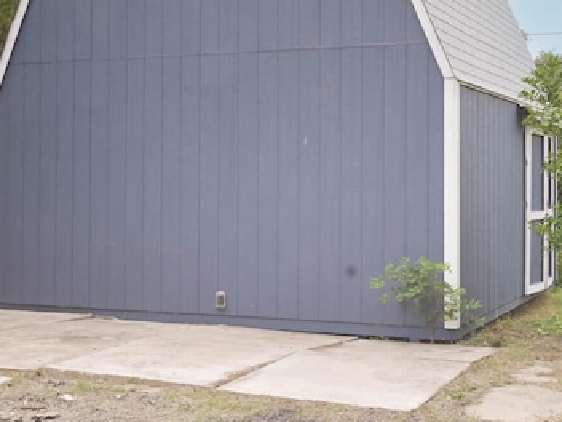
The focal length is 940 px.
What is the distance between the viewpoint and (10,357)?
6828 millimetres

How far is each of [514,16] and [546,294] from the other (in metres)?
3.92

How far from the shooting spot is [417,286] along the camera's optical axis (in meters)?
7.33

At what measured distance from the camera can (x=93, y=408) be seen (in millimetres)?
5425

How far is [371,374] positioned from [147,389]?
56.2 inches

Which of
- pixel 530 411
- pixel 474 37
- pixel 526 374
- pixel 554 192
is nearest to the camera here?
pixel 530 411

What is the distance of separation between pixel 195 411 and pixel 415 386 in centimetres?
140

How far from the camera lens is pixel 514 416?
510 centimetres

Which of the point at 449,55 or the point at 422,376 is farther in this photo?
the point at 449,55

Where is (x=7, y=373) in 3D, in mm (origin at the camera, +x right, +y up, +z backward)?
(-1787, -1057, -6371)

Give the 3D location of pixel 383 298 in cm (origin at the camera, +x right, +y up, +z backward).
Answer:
(82, -69, -749)

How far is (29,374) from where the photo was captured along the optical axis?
20.7 ft

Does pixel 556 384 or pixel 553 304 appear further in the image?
pixel 553 304

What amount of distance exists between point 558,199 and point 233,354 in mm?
6143

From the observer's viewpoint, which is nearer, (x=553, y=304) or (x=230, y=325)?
(x=230, y=325)

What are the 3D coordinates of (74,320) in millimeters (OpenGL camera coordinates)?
(-1855, -980, -8693)

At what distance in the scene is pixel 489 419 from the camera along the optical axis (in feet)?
16.5

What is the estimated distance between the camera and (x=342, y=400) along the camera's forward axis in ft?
17.9

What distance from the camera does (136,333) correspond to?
793 centimetres

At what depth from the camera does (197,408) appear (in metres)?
5.36

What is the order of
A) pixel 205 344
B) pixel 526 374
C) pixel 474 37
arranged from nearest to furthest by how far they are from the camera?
pixel 526 374
pixel 205 344
pixel 474 37

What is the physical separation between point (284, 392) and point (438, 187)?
2.46 meters

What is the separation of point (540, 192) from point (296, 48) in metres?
3.65
